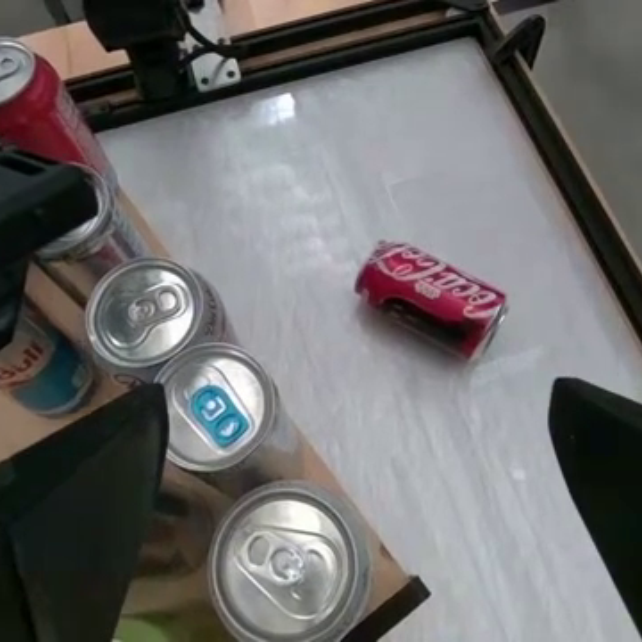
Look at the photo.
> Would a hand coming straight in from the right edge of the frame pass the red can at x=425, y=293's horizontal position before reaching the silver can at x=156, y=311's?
yes
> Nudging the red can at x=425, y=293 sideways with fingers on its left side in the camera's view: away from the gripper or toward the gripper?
away from the gripper
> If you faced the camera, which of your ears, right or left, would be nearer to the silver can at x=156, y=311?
right
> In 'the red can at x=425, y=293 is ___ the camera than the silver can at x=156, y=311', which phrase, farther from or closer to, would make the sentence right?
farther from
